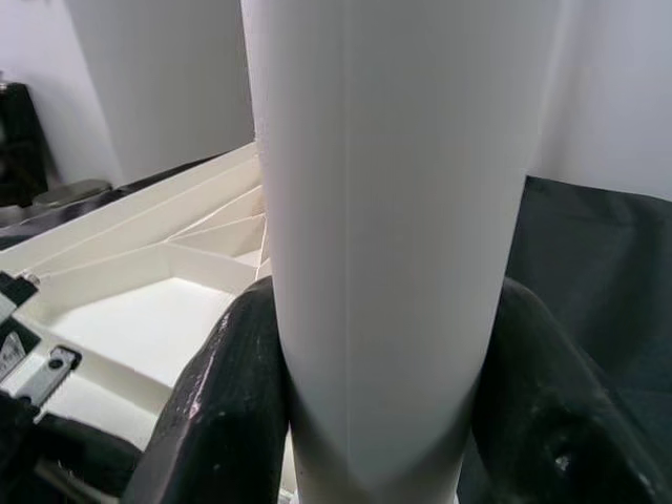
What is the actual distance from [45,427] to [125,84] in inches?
34.84

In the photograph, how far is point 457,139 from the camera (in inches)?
2.06

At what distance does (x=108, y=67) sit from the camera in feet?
2.87

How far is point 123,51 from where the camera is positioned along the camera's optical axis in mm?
874

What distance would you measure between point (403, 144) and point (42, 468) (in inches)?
8.51

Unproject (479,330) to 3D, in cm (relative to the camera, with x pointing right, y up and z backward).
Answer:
(2.0, -1.2, -6.2)

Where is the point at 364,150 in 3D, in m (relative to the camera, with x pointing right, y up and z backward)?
(0.003, 0.012, -0.052)

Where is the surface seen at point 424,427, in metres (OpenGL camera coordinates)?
(0.013, -0.027, -0.063)

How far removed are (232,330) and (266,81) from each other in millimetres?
36

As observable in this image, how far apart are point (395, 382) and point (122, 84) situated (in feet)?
3.34

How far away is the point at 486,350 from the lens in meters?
0.07

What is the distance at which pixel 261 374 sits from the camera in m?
0.06

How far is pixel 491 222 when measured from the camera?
56mm

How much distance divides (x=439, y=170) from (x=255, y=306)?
0.04 meters

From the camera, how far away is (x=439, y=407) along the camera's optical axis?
0.06 meters

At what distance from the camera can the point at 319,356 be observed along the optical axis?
0.06 meters

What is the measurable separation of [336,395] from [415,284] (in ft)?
0.07

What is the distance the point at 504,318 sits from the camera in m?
0.07
